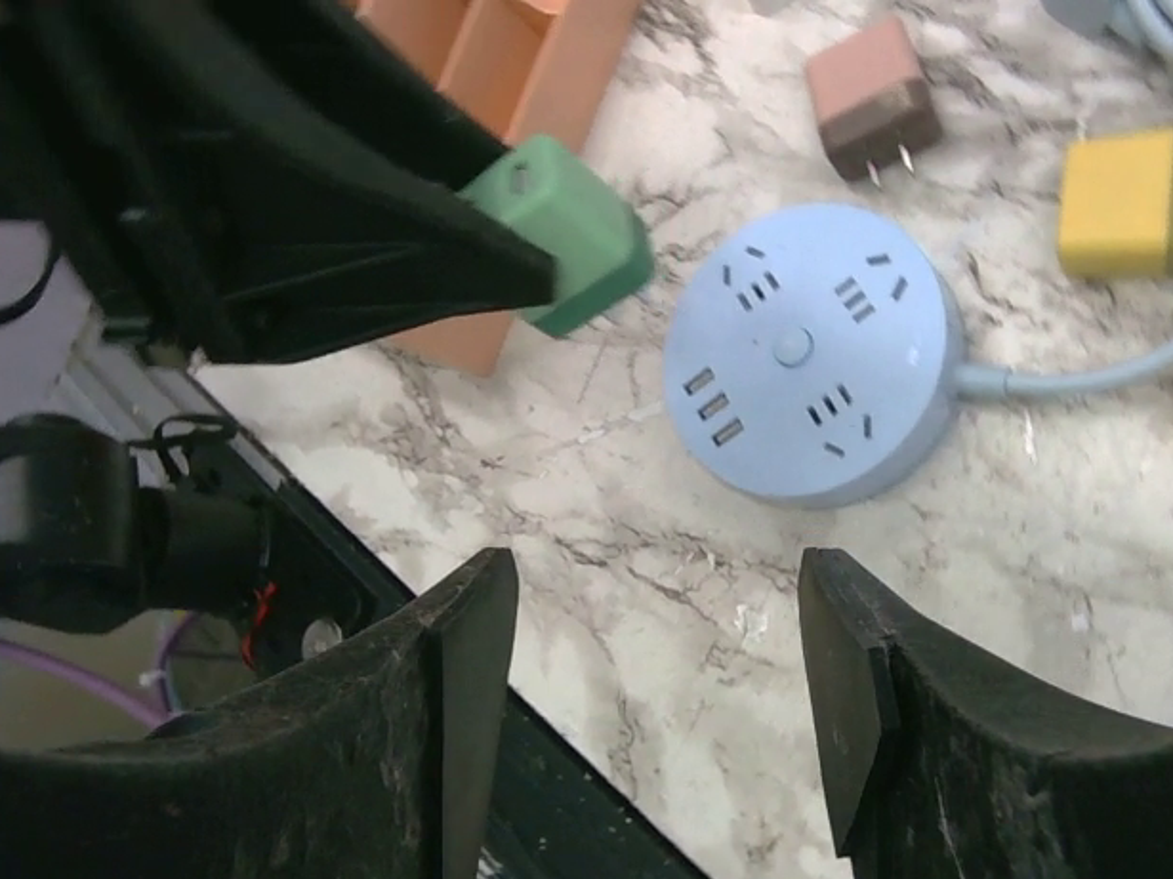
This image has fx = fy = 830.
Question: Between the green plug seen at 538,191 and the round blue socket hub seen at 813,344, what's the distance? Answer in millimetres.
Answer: approx. 118 millimetres

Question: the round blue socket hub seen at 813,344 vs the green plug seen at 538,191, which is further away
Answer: the round blue socket hub

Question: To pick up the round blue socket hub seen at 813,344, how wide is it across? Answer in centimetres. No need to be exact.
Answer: approx. 11 centimetres

